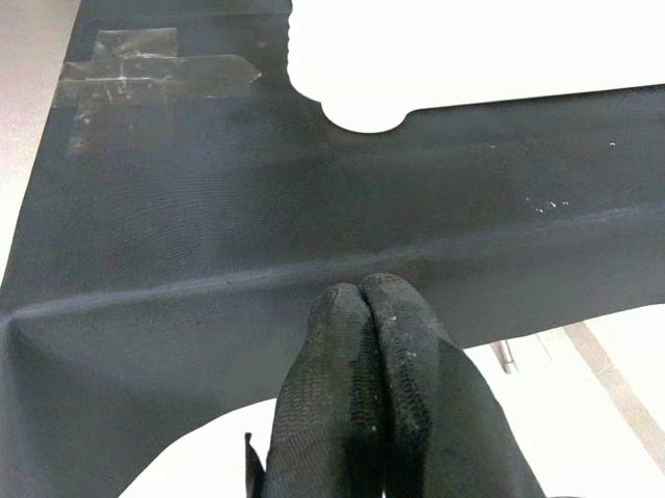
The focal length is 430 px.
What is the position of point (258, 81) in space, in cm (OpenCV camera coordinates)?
(-5.4, -11.5, 28.8)

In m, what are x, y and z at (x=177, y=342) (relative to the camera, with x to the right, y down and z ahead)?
(-0.078, 0.045, 0.206)

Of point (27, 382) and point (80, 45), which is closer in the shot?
point (27, 382)

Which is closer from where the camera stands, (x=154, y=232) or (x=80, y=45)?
(x=154, y=232)

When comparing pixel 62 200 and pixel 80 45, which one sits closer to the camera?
pixel 62 200

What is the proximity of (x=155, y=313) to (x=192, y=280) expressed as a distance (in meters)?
0.023

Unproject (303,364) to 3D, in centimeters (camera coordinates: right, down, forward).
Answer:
(-0.6, 1.9, 7.0)

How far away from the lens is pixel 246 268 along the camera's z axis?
19.8cm

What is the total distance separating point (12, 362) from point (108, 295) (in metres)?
0.049

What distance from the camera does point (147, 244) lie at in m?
0.199

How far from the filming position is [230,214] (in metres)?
0.215

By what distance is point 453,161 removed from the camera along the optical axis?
25.3 centimetres

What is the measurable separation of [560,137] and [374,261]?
166 millimetres

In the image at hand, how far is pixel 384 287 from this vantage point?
0.082 metres

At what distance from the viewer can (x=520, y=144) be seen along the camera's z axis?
269 mm

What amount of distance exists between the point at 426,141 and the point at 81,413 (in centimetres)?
23.8

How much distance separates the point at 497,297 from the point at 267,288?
0.138m

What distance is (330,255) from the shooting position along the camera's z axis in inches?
8.09

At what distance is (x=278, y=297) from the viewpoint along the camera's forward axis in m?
0.206

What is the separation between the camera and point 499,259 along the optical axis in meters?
0.233

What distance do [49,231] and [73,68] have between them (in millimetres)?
148
